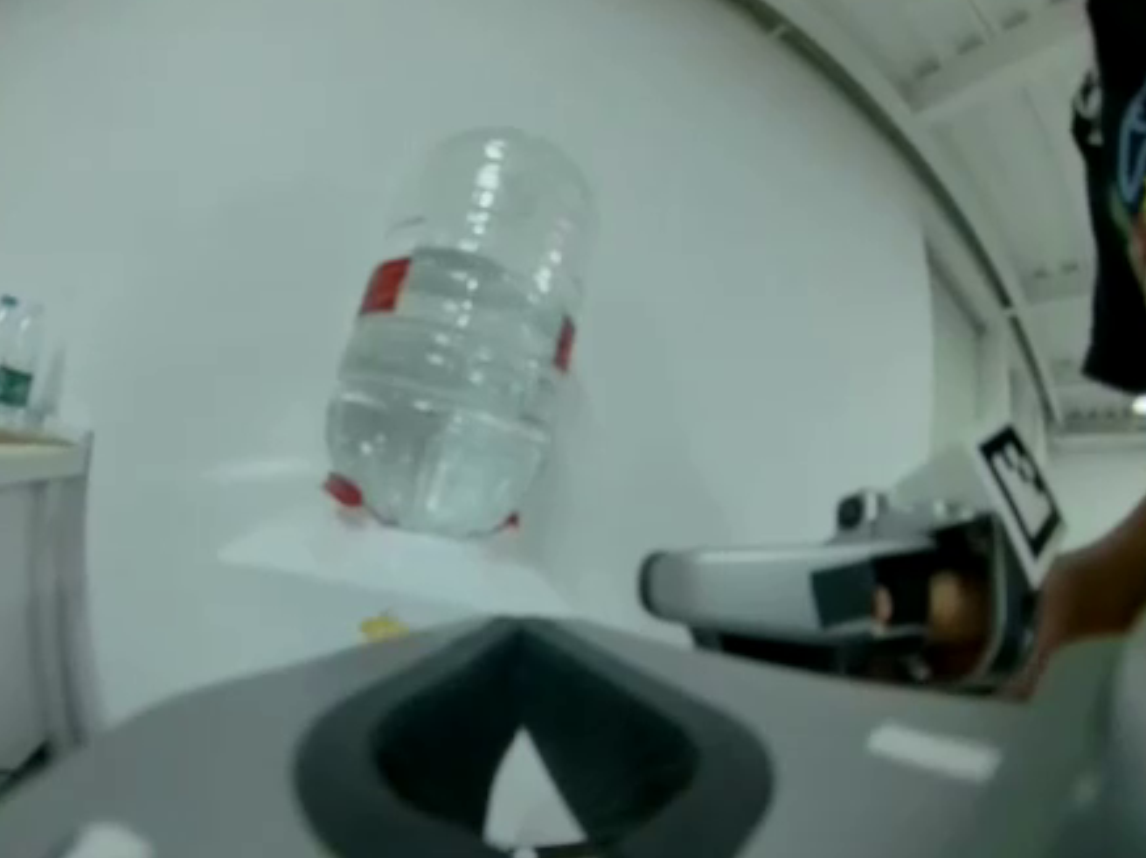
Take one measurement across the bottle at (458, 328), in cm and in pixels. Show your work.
True size ≈ 21.1 cm
Edges: (362, 303), (570, 358)
Size in pixels = √((570 - 362)² + (358 - 303)²) = 215 px
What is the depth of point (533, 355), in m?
0.37
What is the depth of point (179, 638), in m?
0.47
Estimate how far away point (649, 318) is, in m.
0.73
